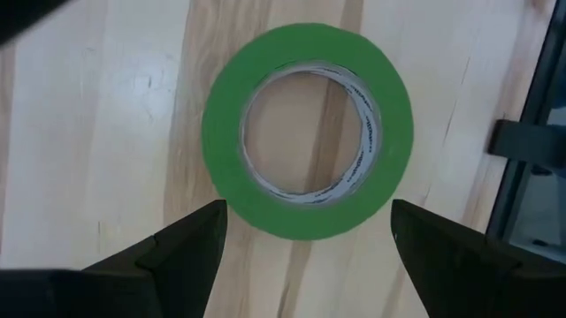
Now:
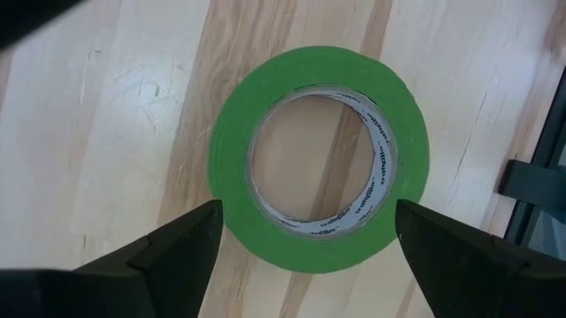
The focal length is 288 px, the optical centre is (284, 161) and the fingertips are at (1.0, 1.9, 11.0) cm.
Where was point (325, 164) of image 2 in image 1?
[315, 137]
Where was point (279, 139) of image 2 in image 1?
[269, 116]
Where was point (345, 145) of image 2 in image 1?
[333, 117]
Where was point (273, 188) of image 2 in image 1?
[267, 162]
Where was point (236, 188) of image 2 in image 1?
[232, 168]
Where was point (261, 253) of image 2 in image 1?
[261, 225]
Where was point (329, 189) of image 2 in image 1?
[321, 161]
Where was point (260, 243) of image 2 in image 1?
[259, 216]
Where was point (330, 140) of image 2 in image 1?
[318, 114]
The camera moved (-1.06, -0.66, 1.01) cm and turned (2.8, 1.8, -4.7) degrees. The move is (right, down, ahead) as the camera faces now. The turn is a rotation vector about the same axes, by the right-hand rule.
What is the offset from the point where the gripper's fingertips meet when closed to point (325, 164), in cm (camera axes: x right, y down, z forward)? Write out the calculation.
Same point in image 1: (315, 137)
Lens distortion: small
With the camera's turn undone = (315, 137) rotated by (-2.8, -1.8, 4.7) degrees = (307, 153)
Shift in x = 307 - 325 = -18 px
Pixels from centre = 307 - 284 = 23 px
Depth = (focal length · move right - pixels from centre · move ahead) / shift = (288 · (-1.06) - 23 · 1.01) / (-18) = (-305.28 - 23.23) / (-18) = -328.51 / (-18) = 18.3 cm
Right of the camera = (x - centre x) · depth / focal length = (325 - 284) · 18.3 / 288 = 2.6 cm
Down from the camera = (y - centre y) · depth / focal length = (164 - 161) · 18.3 / 288 = 0.2 cm
From the fingertips = (right, down, depth) - fingertips = (2.6, 0.2, 18.3) - (1.0, 1.9, 11.0) = (1.6, -1.7, 7.3) cm
Would closing now pinch that exact spot? no
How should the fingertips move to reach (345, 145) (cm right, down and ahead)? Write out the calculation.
Same point in image 1: (333, 117)
Lens distortion: small
With the camera's turn undone = (333, 117) rotated by (-2.8, -1.8, 4.7) degrees = (326, 135)
Shift in x = 326 - 345 = -19 px
Pixels from centre = 326 - 284 = 42 px
Depth = (focal length · move right - pixels from centre · move ahead) / shift = (288 · (-1.06) - 42 · 1.01) / (-19) = (-305.28 - 42.42) / (-19) = -347.7 / (-19) = 18.3 cm
Right of the camera = (x - centre x) · depth / focal length = (345 - 284) · 18.3 / 288 = 3.9 cm
Down from the camera = (y - centre y) · depth / focal length = (145 - 161) · 18.3 / 288 = -1.0 cm
From the fingertips = (right, down, depth) - fingertips = (3.9, -1.0, 18.3) - (1.0, 1.9, 11.0) = (2.9, -2.9, 7.3) cm
Would closing now pinch that exact spot? no
